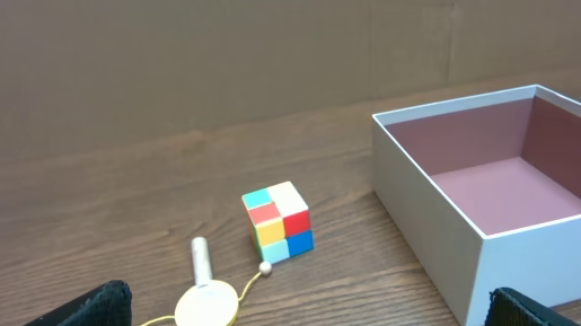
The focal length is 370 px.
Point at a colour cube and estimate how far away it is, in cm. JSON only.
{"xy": [276, 208], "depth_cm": 32.4}
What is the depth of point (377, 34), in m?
0.583
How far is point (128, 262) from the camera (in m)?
0.357
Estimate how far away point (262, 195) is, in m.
0.343
